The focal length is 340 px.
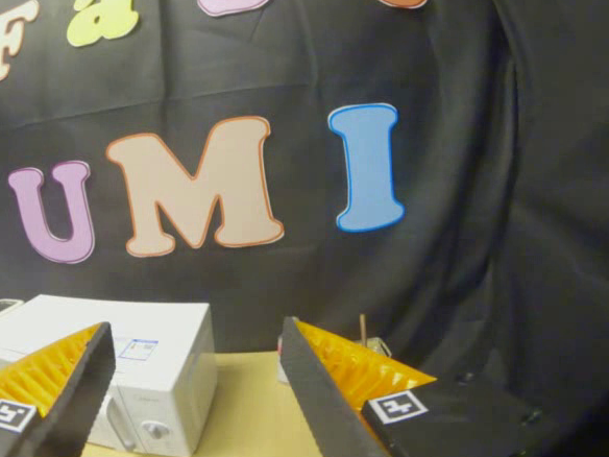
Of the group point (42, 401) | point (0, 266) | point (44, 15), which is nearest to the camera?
point (42, 401)

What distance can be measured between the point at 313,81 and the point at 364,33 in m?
0.190

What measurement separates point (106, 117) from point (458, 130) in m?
0.814

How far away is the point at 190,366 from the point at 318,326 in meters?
0.400

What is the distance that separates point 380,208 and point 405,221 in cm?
7.3

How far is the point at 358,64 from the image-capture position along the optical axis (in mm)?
644

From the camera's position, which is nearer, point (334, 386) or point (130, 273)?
point (334, 386)

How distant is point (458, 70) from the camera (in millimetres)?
654

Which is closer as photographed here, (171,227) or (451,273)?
(171,227)

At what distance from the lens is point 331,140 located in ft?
2.213

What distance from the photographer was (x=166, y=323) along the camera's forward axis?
0.529 metres

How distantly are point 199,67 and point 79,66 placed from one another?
32.3cm

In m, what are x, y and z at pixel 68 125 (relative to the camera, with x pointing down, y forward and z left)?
(-0.276, 0.608, 0.551)

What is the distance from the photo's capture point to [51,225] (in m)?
0.658

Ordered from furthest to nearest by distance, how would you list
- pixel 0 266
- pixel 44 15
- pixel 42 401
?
1. pixel 0 266
2. pixel 44 15
3. pixel 42 401

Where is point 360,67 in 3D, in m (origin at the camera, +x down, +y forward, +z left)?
(-0.381, 0.646, -0.147)

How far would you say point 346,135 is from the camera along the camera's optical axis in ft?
2.208

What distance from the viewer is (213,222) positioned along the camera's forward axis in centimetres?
69.0

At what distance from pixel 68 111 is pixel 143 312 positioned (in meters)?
0.574

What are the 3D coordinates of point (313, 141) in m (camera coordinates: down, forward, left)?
(-0.201, 0.672, -0.024)

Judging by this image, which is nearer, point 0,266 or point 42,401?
point 42,401

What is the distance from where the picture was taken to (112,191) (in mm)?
653

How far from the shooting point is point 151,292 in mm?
725
